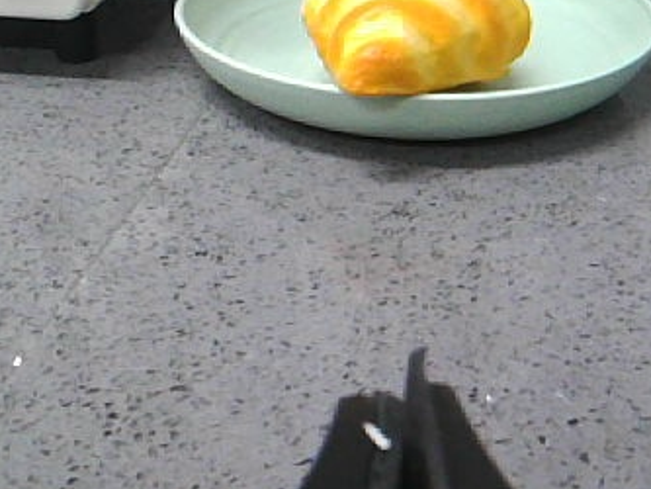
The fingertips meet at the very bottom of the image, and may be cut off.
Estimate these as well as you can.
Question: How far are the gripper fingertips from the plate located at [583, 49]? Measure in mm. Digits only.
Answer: 317

